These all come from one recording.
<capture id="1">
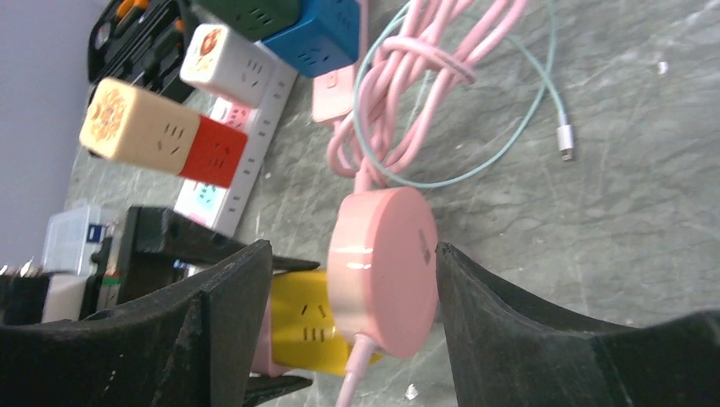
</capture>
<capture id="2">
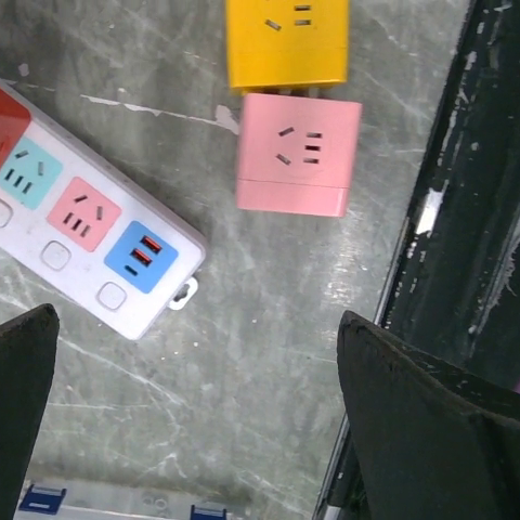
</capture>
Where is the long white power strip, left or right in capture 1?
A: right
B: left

B

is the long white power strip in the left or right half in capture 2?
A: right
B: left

B

